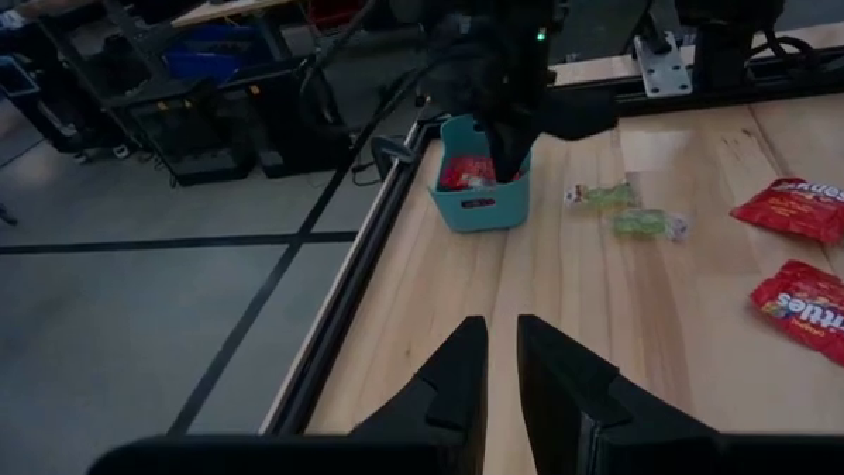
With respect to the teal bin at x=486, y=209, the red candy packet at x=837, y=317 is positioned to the right in the frame.
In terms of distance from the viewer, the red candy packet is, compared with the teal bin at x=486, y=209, closer.
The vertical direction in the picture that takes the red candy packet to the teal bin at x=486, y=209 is up.
